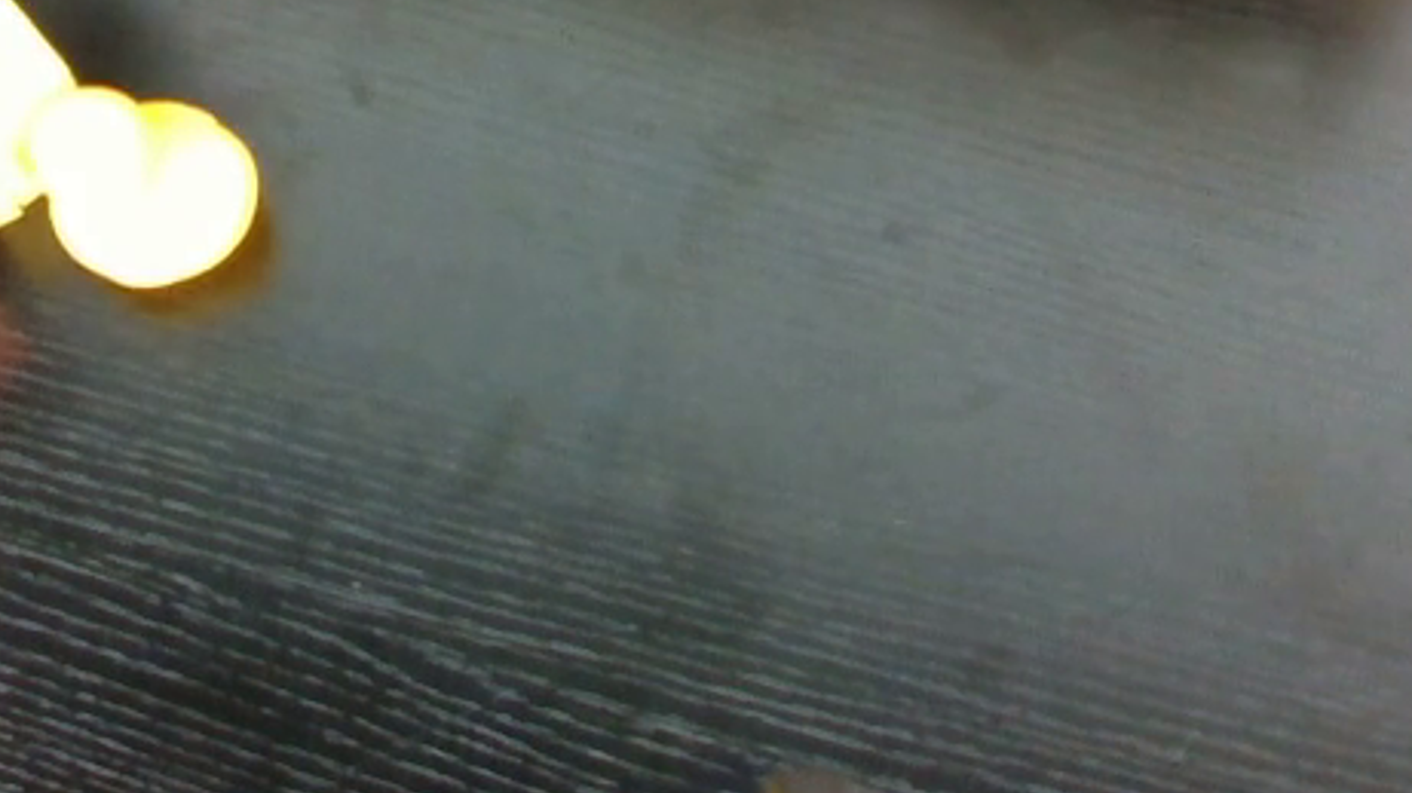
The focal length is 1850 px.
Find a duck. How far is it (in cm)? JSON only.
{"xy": [145, 185], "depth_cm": 43.8}
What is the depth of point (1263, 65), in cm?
47.4
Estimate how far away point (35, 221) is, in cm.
46.3
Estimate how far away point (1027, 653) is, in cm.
41.7
